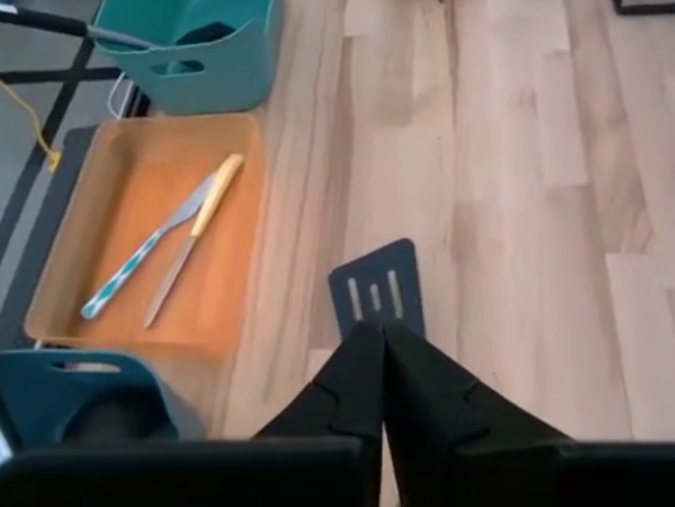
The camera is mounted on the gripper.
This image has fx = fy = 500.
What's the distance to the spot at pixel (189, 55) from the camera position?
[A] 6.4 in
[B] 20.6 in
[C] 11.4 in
B
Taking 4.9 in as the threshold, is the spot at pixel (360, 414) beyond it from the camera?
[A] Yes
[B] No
B
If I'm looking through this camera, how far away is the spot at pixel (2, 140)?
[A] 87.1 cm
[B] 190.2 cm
B
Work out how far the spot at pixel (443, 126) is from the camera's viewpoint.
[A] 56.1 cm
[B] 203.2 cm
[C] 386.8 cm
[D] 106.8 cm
A
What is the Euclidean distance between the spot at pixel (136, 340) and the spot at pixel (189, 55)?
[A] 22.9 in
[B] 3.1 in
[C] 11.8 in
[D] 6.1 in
C
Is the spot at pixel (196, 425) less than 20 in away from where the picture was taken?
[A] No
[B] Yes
B
